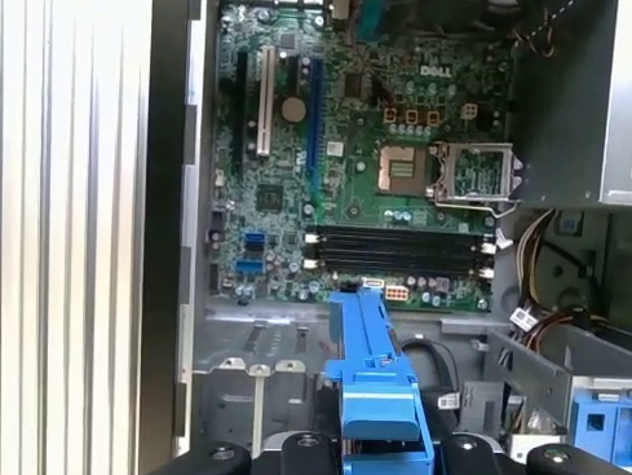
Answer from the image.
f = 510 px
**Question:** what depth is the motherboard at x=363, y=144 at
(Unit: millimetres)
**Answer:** 442 millimetres or so.

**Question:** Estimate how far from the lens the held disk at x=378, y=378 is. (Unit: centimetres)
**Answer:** Around 14.4 centimetres.

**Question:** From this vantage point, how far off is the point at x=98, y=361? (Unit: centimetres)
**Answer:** Close to 46.8 centimetres.

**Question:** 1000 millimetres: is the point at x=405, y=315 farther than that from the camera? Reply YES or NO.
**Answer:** NO

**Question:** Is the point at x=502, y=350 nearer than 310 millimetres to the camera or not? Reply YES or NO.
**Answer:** NO

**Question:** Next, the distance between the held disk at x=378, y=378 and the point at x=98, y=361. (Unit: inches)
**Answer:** approx 15.6 inches

